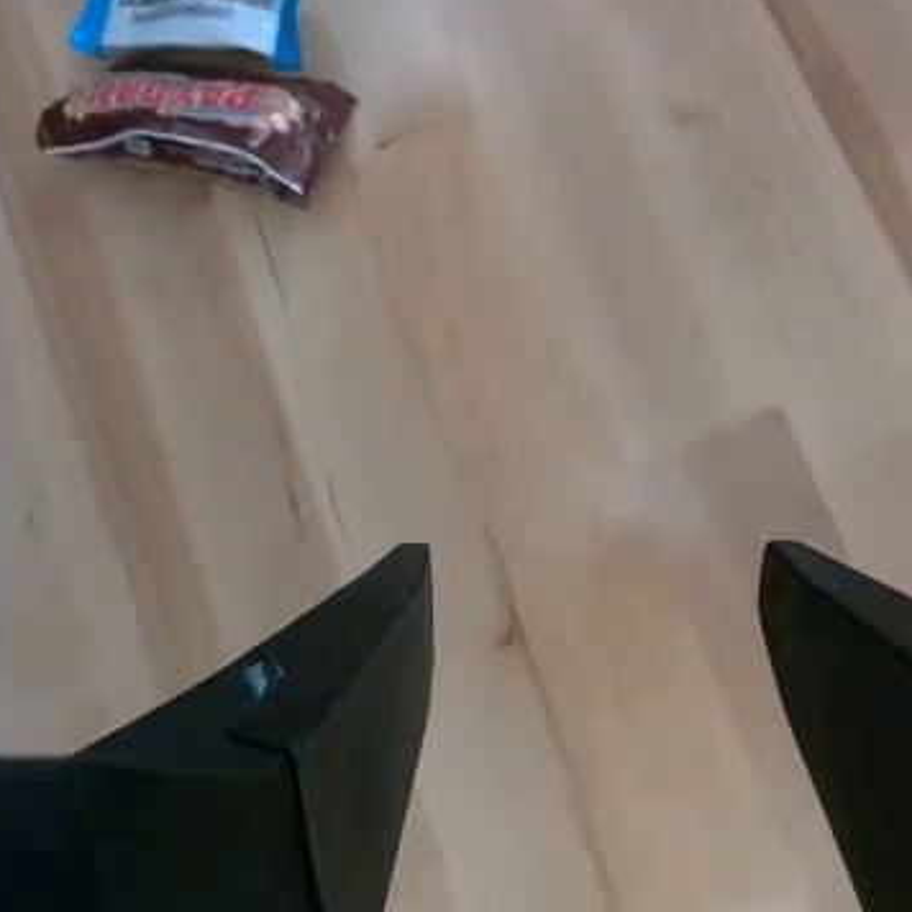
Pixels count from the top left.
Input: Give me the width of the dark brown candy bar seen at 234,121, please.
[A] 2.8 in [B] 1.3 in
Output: [B] 1.3 in
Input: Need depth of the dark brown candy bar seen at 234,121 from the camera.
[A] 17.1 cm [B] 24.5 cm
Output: [B] 24.5 cm
